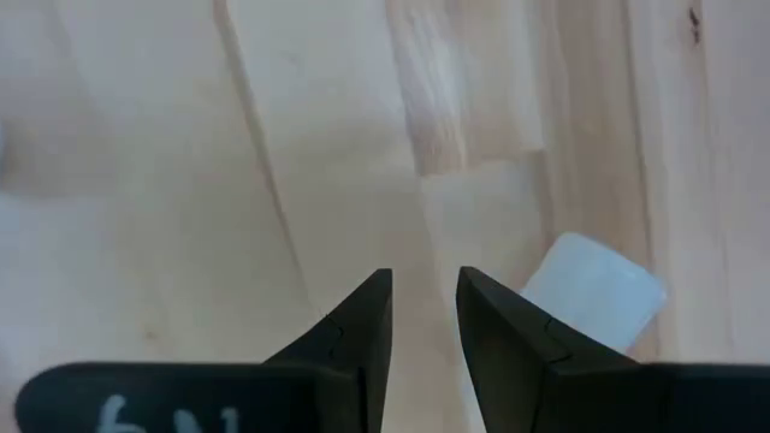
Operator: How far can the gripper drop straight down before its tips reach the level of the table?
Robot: The tips are 2.1 cm up.
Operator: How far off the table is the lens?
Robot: It's 12.3 cm up.
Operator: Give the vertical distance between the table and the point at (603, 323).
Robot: It's 2.5 cm up.
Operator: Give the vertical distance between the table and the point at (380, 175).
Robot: It's 0.0 cm up.
